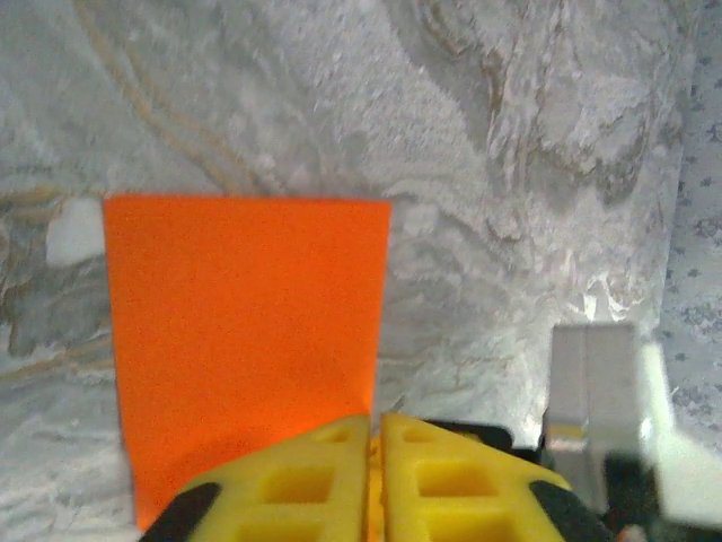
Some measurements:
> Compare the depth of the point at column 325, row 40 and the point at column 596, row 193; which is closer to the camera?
the point at column 325, row 40
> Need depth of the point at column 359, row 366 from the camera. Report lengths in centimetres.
18.9 cm
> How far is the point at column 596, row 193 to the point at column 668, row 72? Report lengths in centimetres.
18.5 cm
